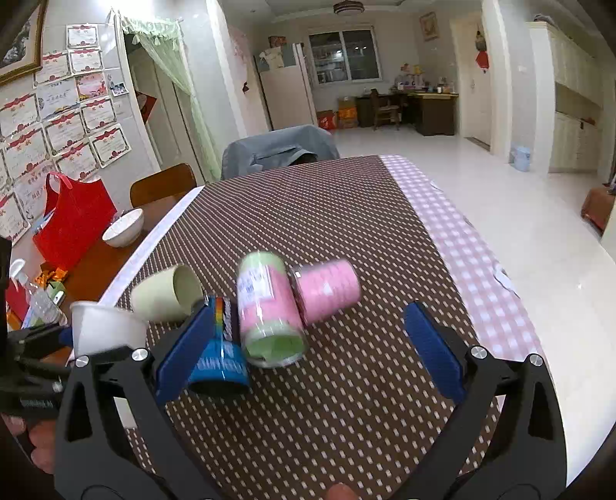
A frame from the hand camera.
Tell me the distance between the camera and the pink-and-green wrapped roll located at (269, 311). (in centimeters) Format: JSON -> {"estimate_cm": 22.4}
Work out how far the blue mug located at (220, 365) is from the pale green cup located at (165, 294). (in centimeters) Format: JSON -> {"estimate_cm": 14.2}
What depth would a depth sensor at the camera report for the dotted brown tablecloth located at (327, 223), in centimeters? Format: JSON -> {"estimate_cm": 44.0}
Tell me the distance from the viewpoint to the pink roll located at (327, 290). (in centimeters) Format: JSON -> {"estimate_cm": 25.0}
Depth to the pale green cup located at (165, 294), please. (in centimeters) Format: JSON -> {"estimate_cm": 26.8}
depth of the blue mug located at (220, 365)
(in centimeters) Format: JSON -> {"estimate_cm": 18.6}
